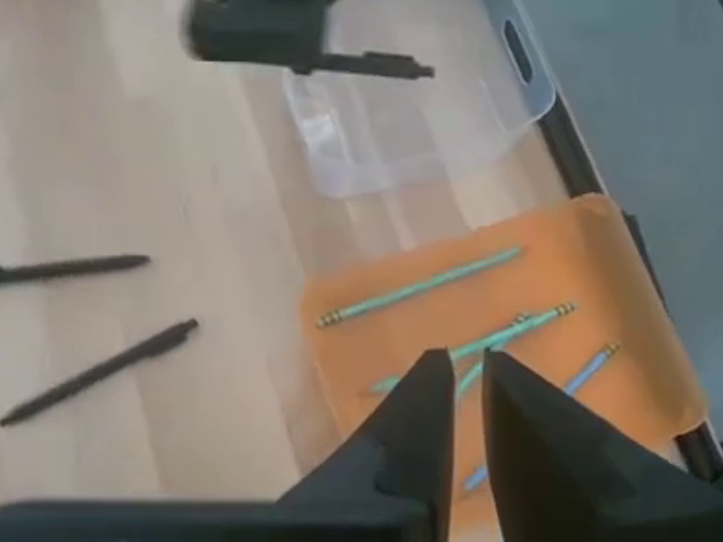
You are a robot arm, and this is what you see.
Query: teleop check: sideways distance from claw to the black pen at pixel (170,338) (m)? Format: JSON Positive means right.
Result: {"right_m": -0.178}
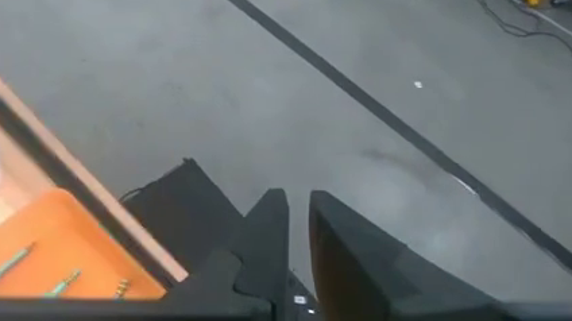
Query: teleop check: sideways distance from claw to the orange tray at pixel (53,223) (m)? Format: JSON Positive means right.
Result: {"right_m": -0.225}
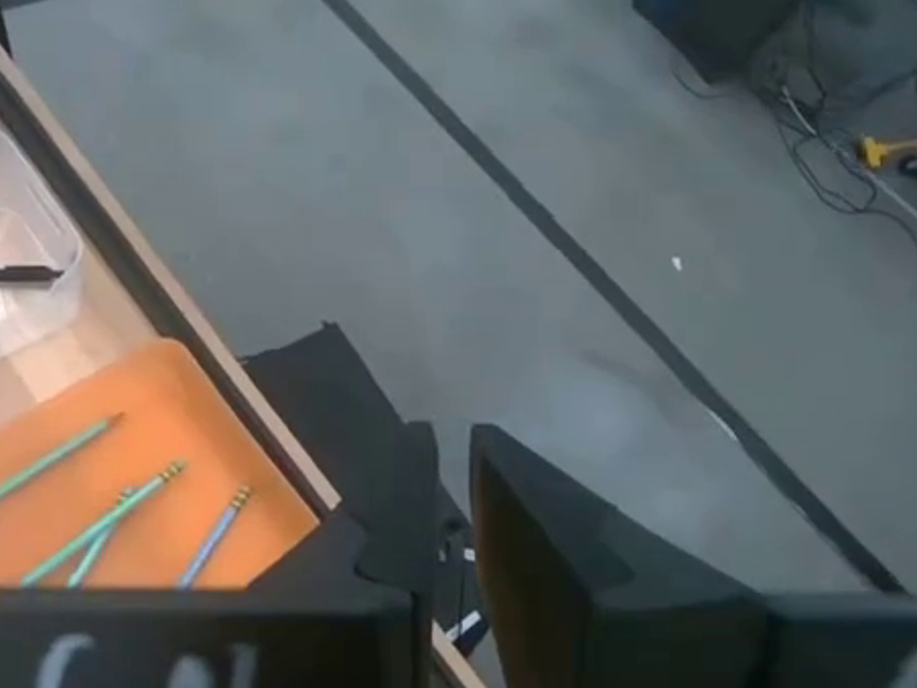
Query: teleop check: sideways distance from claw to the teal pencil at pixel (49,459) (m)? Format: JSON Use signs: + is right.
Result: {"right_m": -0.234}
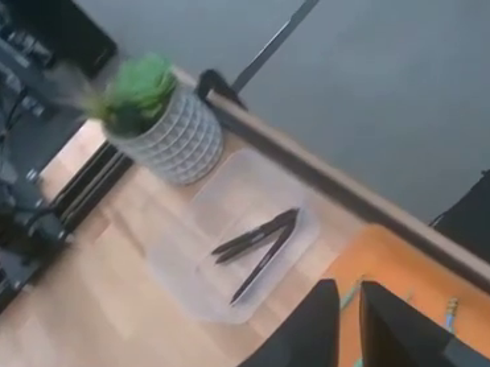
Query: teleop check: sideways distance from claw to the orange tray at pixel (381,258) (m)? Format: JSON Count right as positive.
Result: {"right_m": 0.071}
